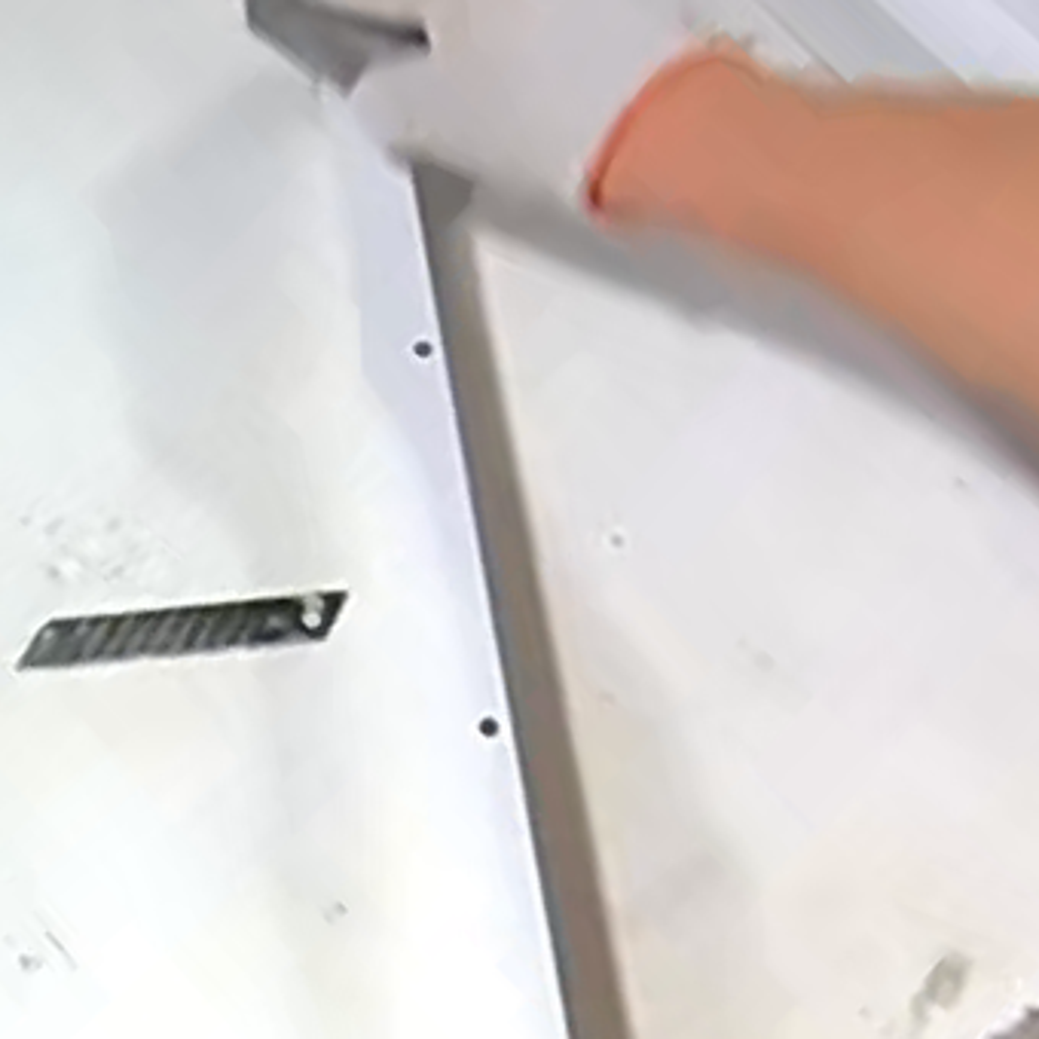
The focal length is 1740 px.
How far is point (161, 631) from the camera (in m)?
0.541
